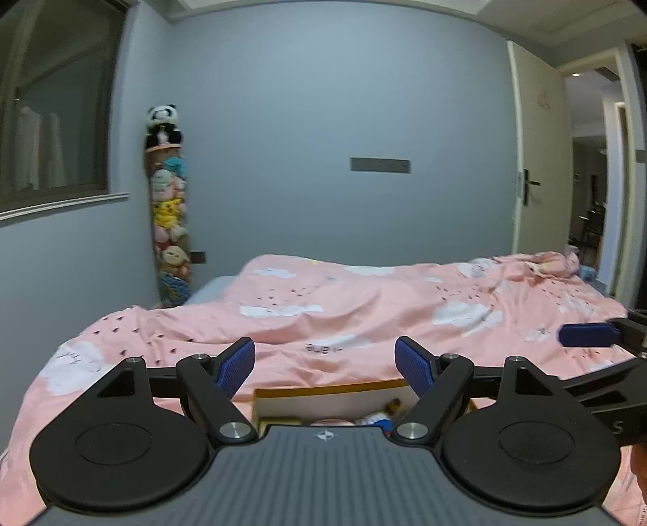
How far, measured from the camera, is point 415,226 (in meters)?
2.080

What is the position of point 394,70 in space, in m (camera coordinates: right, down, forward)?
(0.500, -1.440, 1.785)

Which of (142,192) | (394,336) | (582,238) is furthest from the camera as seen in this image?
(582,238)

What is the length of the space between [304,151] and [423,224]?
0.984 meters

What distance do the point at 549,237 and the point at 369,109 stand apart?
1686 millimetres

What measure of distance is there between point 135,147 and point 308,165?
47.85 inches

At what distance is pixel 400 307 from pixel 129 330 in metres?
0.627

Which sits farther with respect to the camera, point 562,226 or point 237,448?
point 562,226

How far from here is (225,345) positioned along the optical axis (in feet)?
1.943

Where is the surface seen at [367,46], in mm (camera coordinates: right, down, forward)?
(310, -1623, 1736)

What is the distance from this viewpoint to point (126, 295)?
1595 mm

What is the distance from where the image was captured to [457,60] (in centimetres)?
171.2

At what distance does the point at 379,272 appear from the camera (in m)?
1.210

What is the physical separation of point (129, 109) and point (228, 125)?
72.6 centimetres

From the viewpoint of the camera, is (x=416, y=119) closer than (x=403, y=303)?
No

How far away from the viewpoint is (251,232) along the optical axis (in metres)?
2.092

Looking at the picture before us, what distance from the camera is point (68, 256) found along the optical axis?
107.4cm

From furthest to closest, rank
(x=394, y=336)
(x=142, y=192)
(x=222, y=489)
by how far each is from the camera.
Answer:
(x=142, y=192) > (x=394, y=336) > (x=222, y=489)

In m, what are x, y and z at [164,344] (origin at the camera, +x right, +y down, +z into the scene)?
(-0.319, 0.147, 0.527)

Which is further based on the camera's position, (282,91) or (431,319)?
(282,91)

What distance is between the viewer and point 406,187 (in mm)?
2015

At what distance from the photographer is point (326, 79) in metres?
1.813

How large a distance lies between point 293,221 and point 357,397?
177.6 centimetres
